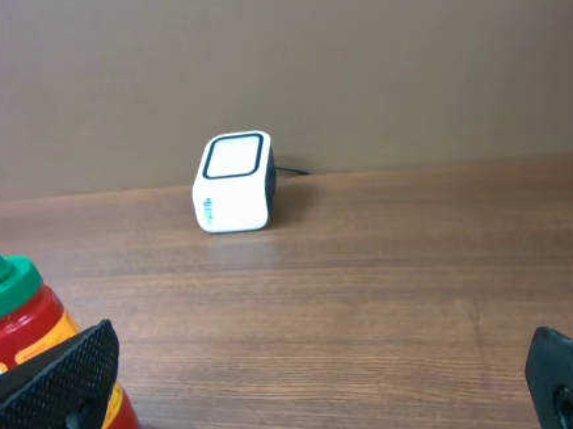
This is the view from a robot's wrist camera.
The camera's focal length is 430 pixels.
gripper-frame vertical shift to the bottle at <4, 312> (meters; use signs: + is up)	-0.06
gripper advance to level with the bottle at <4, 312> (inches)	3
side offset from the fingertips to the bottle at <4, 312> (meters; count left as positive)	+0.14
